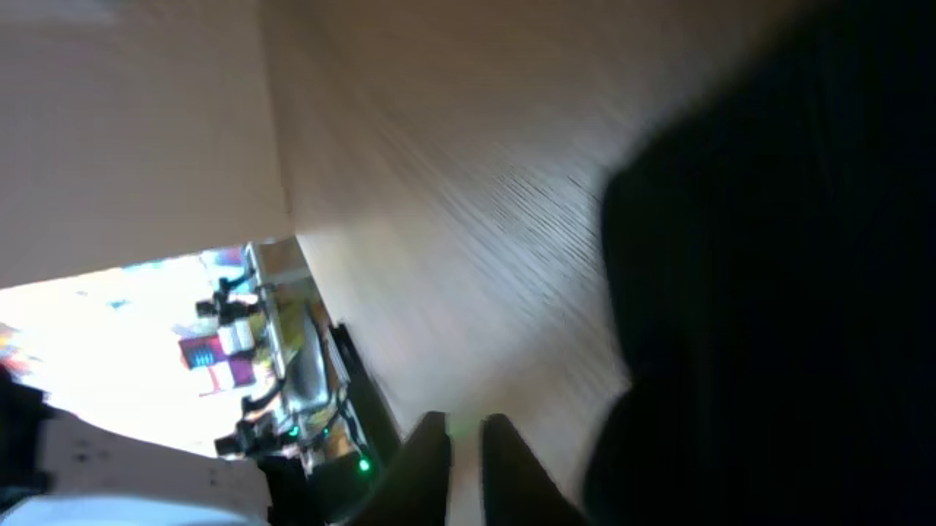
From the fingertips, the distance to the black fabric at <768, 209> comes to 85 mm.
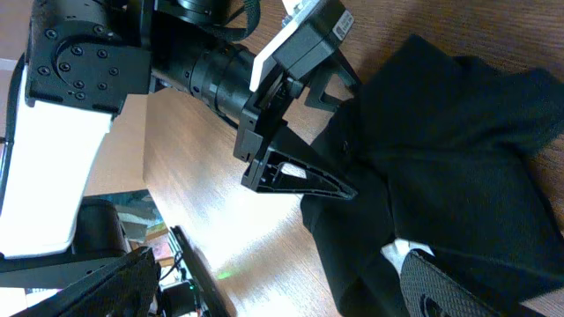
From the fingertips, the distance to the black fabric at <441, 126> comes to 175 mm.
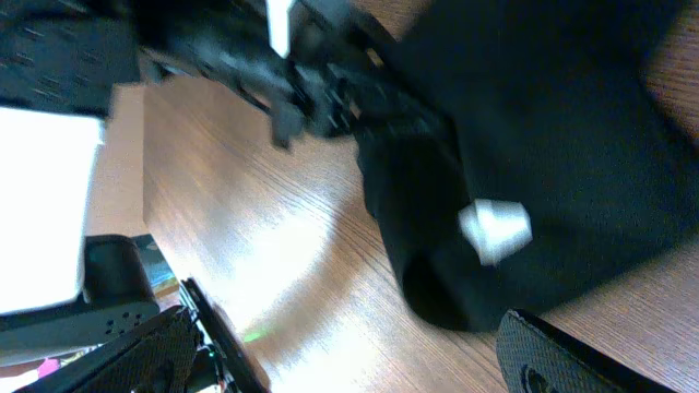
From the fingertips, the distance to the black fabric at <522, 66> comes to 201 mm.
